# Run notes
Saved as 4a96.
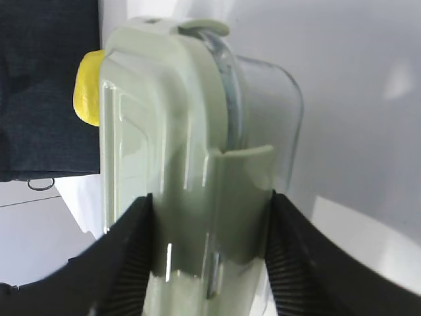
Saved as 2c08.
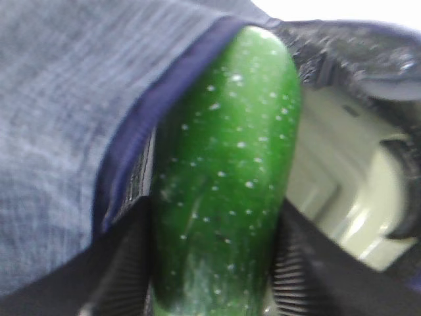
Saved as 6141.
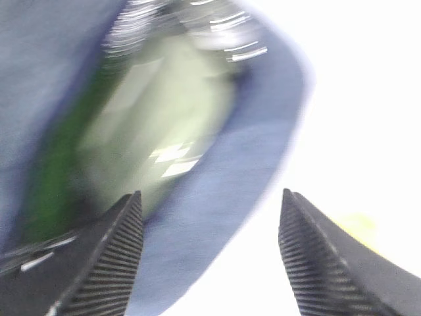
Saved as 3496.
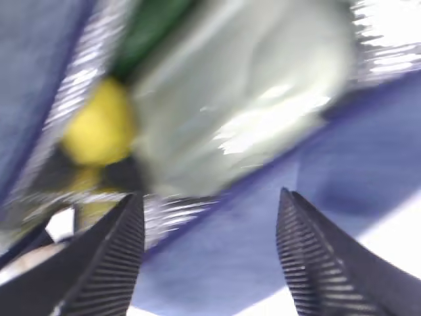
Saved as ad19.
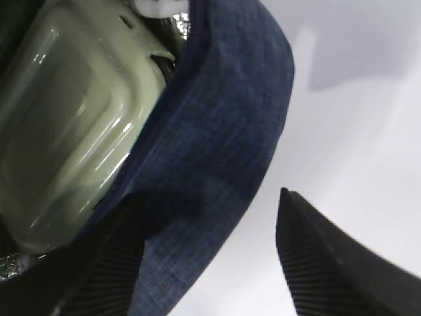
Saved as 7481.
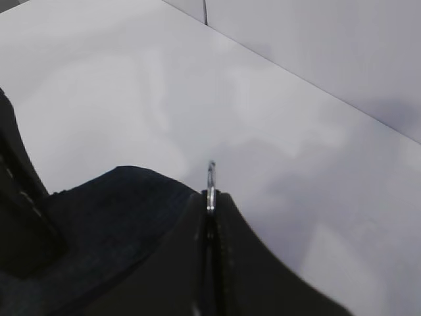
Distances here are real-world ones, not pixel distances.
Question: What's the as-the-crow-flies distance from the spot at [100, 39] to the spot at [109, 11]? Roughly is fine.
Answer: about 8cm

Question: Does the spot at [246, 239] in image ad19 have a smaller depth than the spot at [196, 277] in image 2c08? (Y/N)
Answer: N

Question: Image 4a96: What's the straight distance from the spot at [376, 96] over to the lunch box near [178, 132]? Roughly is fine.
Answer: about 7cm

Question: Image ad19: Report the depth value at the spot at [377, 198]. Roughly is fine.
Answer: about 19cm

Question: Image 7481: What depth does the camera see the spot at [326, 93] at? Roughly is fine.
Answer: about 42cm

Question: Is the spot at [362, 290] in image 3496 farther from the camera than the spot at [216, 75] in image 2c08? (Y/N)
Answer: N

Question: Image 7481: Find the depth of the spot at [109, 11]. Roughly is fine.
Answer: about 56cm

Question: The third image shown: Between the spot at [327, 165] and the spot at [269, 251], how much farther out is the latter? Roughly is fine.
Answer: about 4cm

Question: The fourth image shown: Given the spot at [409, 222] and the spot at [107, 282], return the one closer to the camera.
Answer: the spot at [107, 282]

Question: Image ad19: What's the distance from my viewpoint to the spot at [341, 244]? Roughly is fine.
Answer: about 8cm

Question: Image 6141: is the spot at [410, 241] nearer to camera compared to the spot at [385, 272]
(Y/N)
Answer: N

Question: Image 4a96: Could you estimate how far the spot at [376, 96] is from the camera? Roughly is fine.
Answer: about 11cm

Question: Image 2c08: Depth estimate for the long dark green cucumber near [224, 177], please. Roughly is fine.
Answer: about 8cm

